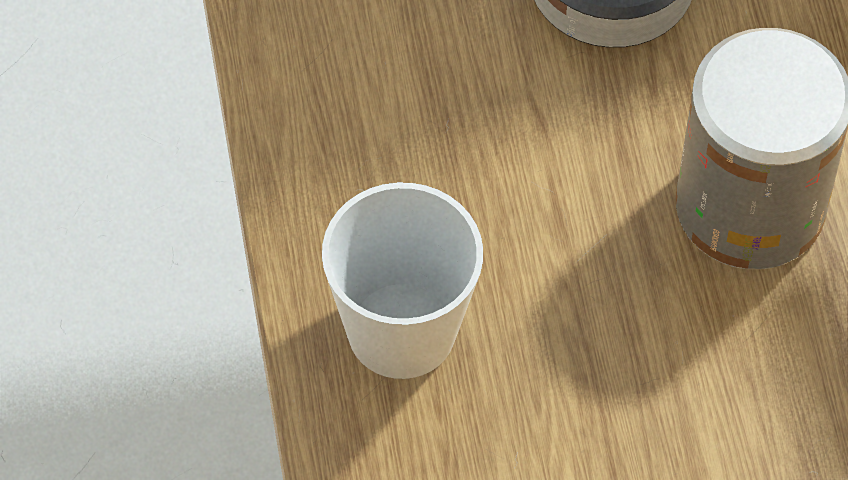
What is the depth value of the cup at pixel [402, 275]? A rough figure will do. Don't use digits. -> One hundred fifty-eight centimetres
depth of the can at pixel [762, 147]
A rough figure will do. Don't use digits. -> One hundred fifty centimetres
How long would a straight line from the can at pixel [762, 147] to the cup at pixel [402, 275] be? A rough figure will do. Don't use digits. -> Nineteen centimetres
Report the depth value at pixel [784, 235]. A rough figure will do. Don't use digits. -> One hundred fifty-seven centimetres
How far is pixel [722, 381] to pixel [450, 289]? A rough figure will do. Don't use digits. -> Fourteen centimetres
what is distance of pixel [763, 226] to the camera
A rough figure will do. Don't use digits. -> One hundred fifty-six centimetres
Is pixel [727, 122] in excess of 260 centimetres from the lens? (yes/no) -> No
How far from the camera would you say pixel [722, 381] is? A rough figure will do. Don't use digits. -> One hundred fifty-seven centimetres
